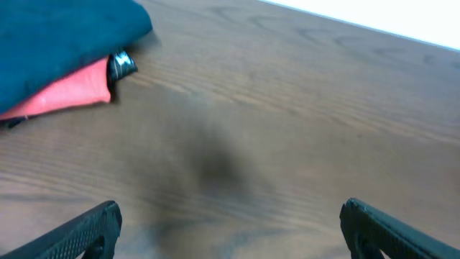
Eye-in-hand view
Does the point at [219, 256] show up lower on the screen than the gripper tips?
Yes.
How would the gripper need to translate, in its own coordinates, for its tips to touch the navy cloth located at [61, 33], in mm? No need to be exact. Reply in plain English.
Estimate: 206 mm left, 54 mm up and 231 mm forward.
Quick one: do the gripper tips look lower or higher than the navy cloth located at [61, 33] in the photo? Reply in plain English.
In the photo, the gripper tips appear lower than the navy cloth located at [61, 33].
